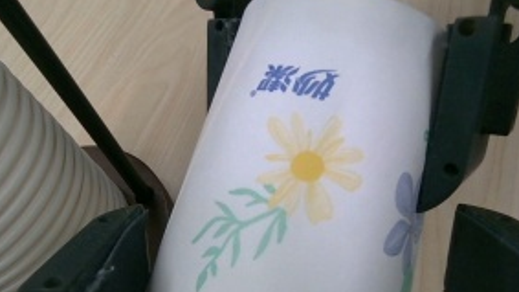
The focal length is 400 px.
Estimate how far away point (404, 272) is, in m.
0.08
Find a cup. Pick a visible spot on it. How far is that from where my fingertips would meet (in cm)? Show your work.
Where the fingertips would meet: at (292, 228), depth: about 11.4 cm
Cup: at (299, 221), depth: about 7.0 cm
Forward = object depth - fingertip depth = 7.0 - 11.4 = -4.4 cm
Right of the fingertips: about -0.2 cm
Down from the fingertips: about -0.4 cm
Straight-line distance = sqrt(forward^2 + right^2 + down^2) = sqrt((-4.4)^2 + (-0.2)^2 + (-0.4)^2) = 4.4 cm
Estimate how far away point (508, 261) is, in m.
0.07
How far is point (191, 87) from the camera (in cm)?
22.5
